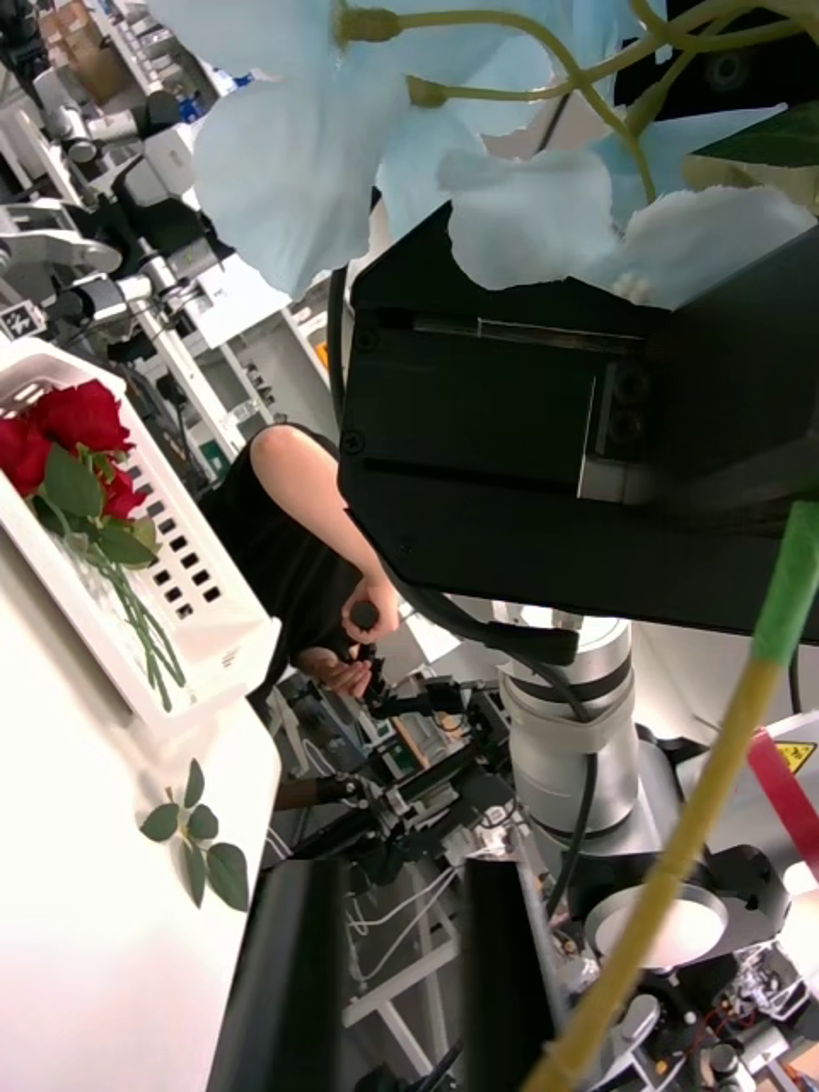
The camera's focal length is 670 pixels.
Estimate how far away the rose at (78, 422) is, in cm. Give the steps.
Actual span ~ 6.8 cm
Edge pixels: (42, 431), (118, 413)
Span in pixels = sqrt((118 - 42)**2 + (431 - 413)**2) = 78 px
Distance = focal length * actual span / span in pixels = 670 * 6.8 / 78 = 58.4 cm
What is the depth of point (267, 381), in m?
5.870
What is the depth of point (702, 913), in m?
0.350
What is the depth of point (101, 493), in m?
0.622
